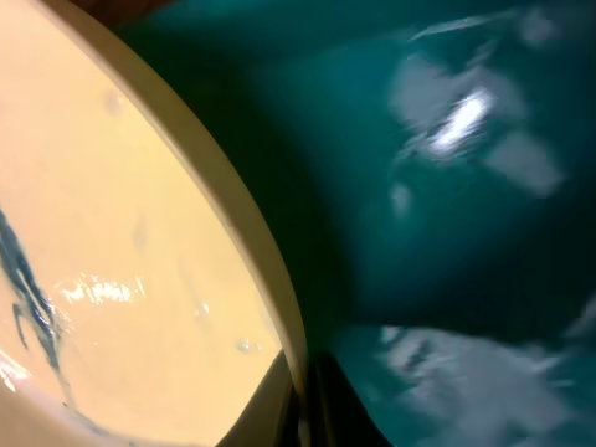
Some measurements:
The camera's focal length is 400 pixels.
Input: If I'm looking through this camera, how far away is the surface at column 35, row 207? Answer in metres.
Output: 0.111 metres
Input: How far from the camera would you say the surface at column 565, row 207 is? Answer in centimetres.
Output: 7.4 centimetres
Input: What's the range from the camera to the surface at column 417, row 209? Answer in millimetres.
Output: 88 millimetres
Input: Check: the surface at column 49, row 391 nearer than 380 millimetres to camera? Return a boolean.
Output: True
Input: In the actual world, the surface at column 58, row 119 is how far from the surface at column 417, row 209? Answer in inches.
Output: 3.4 inches
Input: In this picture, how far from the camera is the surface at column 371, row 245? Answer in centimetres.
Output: 9.6 centimetres
